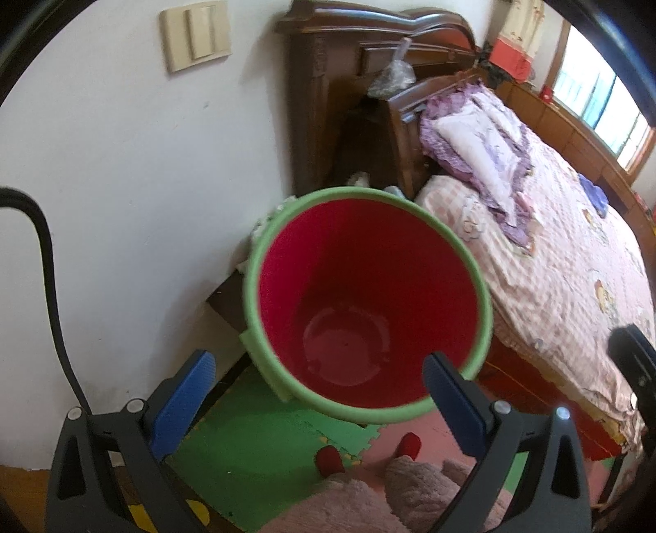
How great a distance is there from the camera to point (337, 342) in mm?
449

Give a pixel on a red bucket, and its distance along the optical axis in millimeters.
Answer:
[361,287], 435 millimeters

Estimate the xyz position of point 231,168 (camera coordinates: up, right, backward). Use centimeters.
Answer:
(17.4, -13.7, -35.6)

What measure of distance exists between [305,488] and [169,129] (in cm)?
104.2

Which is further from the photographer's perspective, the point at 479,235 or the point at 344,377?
the point at 479,235

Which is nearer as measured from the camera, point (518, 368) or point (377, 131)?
point (377, 131)

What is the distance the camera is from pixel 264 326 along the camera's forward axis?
23.8 centimetres

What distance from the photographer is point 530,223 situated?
0.617 m

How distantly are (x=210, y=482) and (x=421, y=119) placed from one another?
1329 millimetres

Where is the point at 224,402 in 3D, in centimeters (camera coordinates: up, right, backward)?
(-46.1, -35.5, -82.6)

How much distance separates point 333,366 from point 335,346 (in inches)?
1.46

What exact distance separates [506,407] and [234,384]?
958mm

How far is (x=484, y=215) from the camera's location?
56.0cm

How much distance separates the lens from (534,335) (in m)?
0.532

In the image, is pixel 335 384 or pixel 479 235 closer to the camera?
pixel 335 384

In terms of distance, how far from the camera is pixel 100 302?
0.848 feet

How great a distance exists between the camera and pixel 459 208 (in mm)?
547

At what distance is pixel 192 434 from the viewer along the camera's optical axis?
73.8cm
